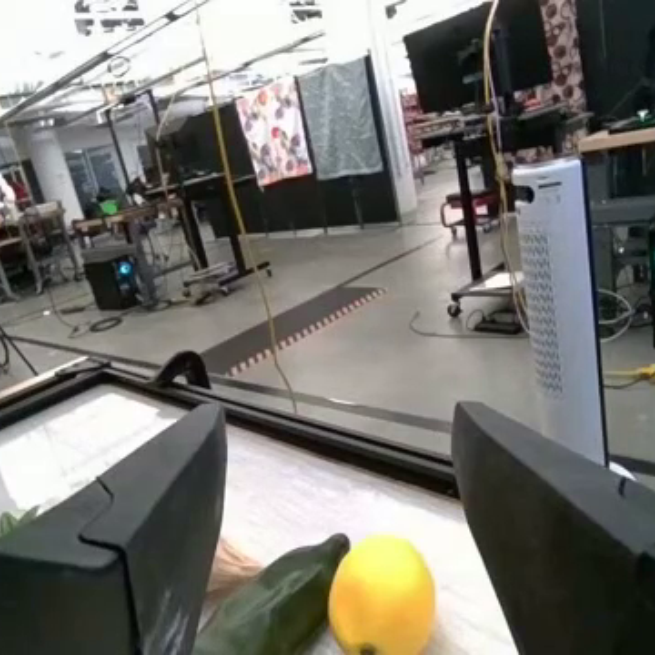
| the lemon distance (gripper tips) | 19.4 cm. |
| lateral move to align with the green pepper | Left 1.2 cm. |
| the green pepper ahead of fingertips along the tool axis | 14.3 cm. |
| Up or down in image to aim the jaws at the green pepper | Down. |
